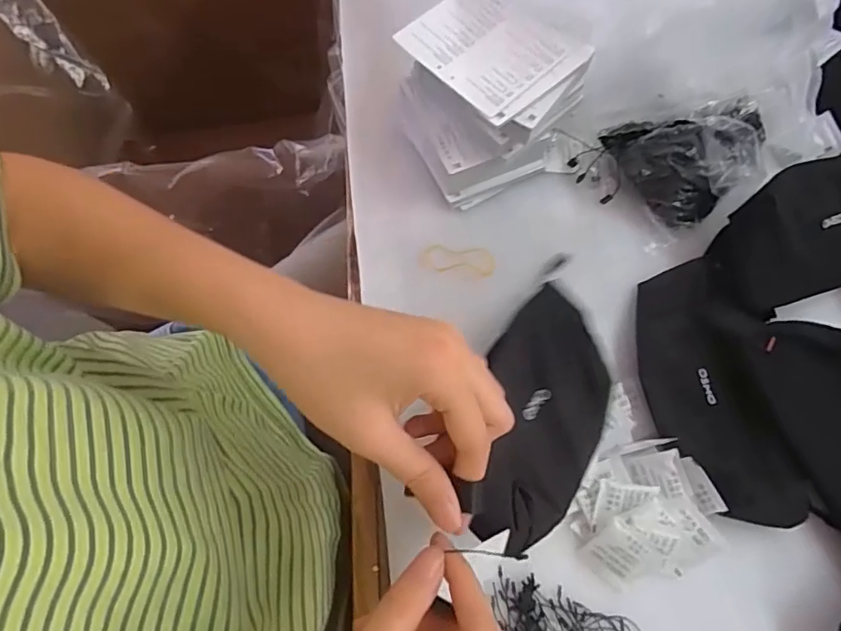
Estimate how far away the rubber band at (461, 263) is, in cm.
44.5
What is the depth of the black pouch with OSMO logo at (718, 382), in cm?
39.2
